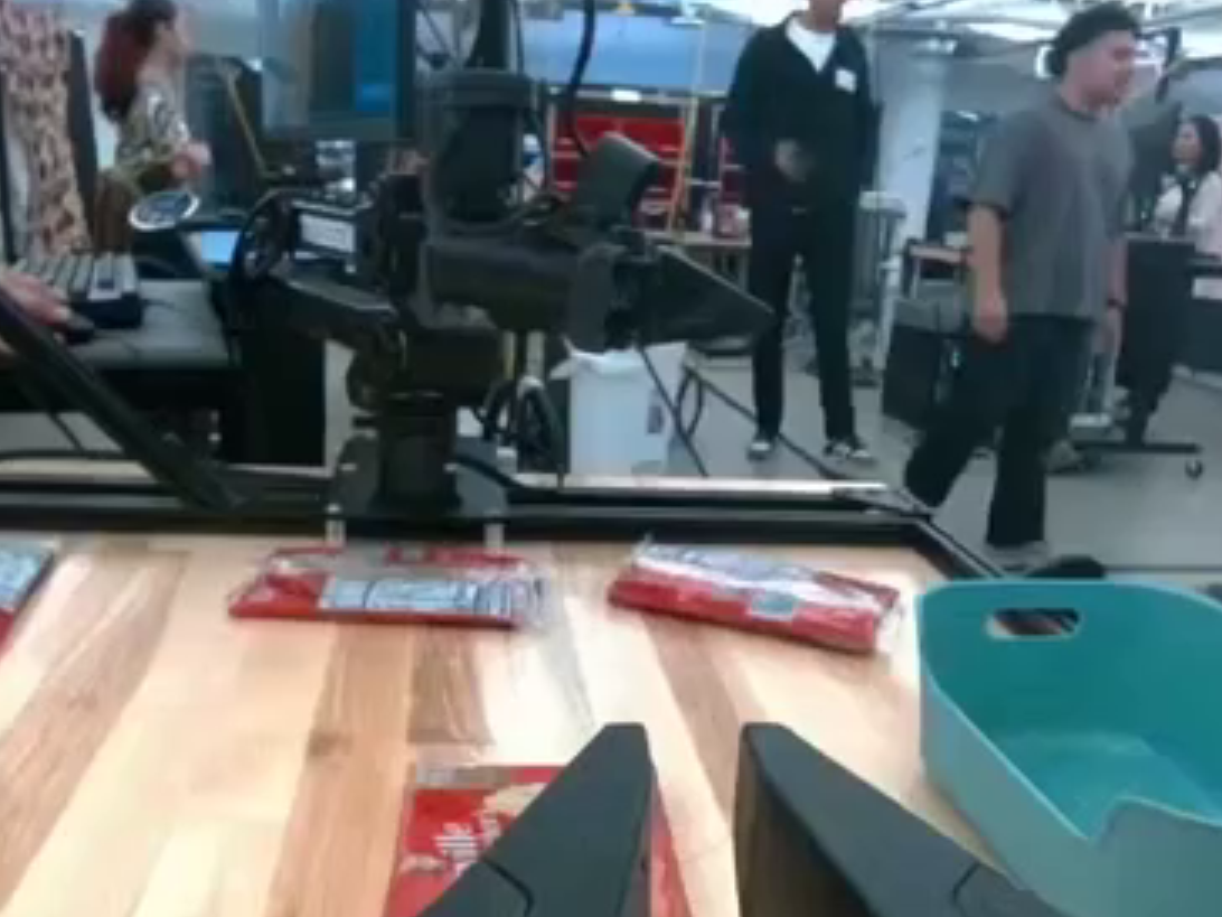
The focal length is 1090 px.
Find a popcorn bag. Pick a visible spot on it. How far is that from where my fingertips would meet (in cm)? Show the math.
Where the fingertips would meet: at (699, 771), depth ≈ 10.9 cm
Popcorn bag: at (716, 586), depth ≈ 67.6 cm
Ahead = object depth - fingertip depth = 67.6 - 10.9 = 56.7 cm
Right of the fingertips ≈ 6.6 cm
Down from the fingertips ≈ -1.9 cm
Straight-line distance = √(ahead² + right² + down²) = √(56.7² + 6.6² + (-1.9)²) = 57.1 cm
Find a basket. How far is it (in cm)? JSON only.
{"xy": [1200, 787], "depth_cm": 47.7}
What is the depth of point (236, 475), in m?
0.801
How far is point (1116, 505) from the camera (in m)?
4.012
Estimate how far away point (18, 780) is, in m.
0.441
